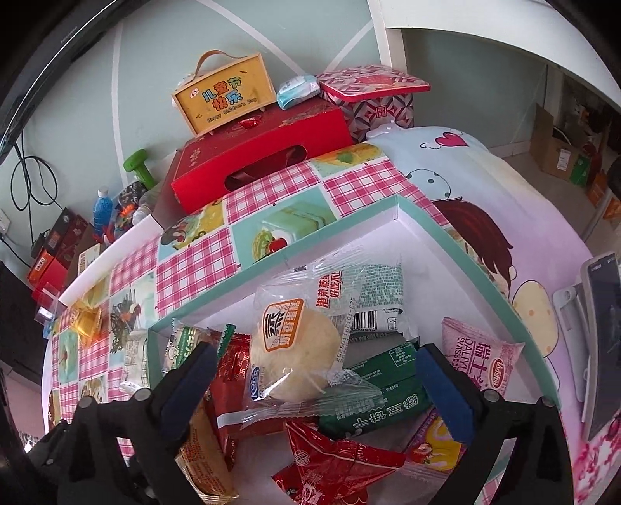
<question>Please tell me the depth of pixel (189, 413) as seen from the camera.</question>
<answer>7 cm.</answer>
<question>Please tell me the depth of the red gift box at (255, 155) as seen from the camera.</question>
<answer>36 cm.</answer>
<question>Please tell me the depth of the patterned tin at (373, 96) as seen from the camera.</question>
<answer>33 cm.</answer>
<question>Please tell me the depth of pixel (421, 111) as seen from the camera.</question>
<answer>59 cm.</answer>
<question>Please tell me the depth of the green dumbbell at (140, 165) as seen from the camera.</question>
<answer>44 cm.</answer>
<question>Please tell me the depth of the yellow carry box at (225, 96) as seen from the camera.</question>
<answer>37 cm.</answer>
